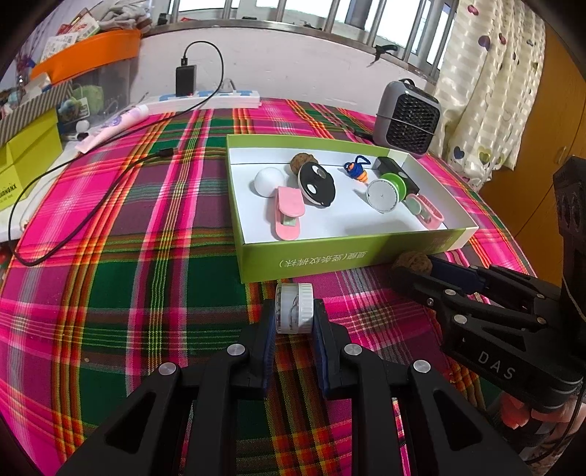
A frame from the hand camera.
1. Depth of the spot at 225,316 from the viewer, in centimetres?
12 cm.
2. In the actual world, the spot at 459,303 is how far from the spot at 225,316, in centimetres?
13 cm.
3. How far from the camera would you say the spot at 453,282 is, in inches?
5 in.
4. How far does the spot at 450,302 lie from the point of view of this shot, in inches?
4 in.
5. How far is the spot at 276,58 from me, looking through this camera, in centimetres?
44 cm.
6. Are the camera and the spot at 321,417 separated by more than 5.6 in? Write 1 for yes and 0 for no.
0
